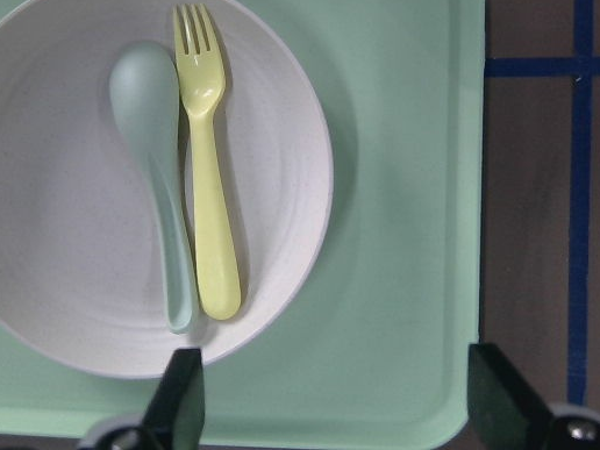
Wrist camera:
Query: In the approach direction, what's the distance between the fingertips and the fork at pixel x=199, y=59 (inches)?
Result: Around 5.1 inches forward.
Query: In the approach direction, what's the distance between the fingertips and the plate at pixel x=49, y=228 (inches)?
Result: Around 5.0 inches forward.
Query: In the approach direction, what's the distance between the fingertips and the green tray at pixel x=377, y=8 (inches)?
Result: Around 5.4 inches forward.
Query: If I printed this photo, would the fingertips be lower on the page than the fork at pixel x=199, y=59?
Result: Yes.
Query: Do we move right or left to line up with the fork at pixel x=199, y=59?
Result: Should be left.
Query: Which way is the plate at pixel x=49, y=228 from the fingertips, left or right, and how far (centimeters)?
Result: Just about 14.3 centimeters left.
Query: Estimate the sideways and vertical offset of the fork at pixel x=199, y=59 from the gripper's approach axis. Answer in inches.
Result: Move the gripper 2.4 inches left and 4.1 inches up.
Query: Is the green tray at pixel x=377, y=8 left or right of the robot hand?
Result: Looks like right.
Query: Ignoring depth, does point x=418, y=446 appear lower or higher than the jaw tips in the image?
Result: In the image, point x=418, y=446 appears lower than the jaw tips.
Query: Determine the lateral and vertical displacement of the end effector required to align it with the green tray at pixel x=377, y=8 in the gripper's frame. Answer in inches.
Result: You'd move 1.2 inches right and 5.1 inches up.
